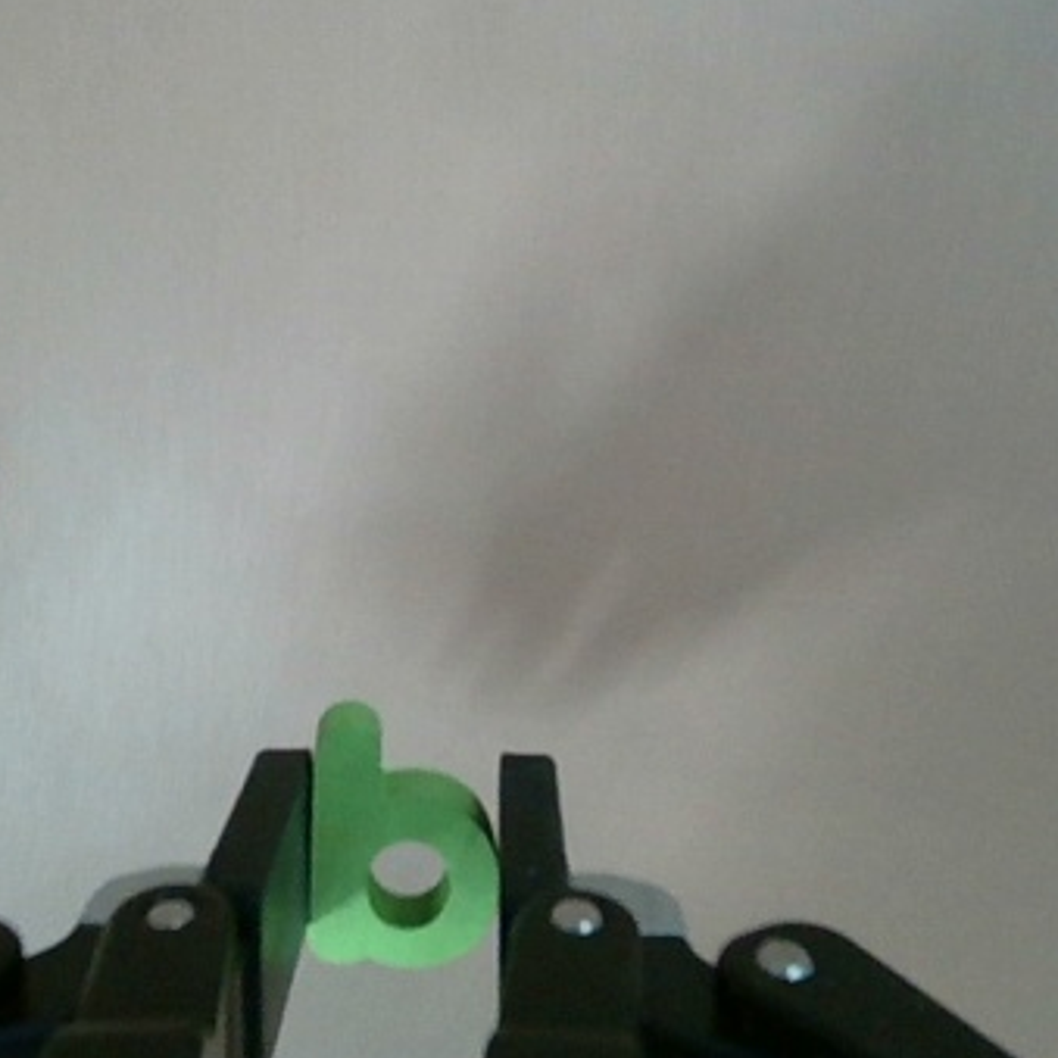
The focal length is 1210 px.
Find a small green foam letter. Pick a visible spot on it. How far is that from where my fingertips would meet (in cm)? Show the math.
Where the fingertips would meet: pixel (402, 857), depth ≈ 16.4 cm
Small green foam letter: pixel (376, 809), depth ≈ 14.6 cm
Ahead = object depth − fingertip depth = 14.6 − 16.4 = -1.8 cm
Right of the fingertips ≈ -0.2 cm
Down from the fingertips ≈ -1.3 cm
Distance = √(ahead² + right² + down²) = √((-1.8)² + (-0.2)² + (-1.3)²) = 2.2 cm
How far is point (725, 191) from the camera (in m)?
0.19
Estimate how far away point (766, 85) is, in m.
0.19
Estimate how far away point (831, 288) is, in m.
0.19
